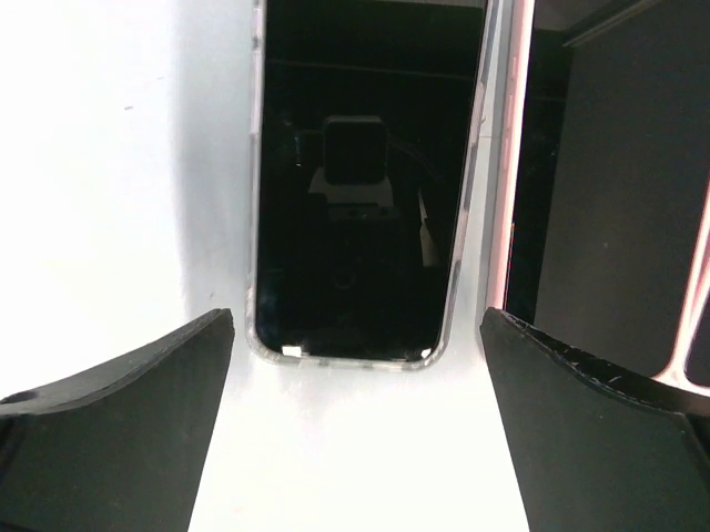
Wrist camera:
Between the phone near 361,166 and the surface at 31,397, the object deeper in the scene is the phone near 361,166.
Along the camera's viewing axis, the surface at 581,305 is 162 millimetres out.
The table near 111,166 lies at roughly 150 millimetres from the camera.
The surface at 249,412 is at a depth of 175 millimetres.
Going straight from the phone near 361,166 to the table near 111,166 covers 87 millimetres.
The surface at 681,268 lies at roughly 160 millimetres from the camera.
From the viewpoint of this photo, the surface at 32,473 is 60 millimetres away.
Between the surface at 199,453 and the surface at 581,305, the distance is 140 millimetres.
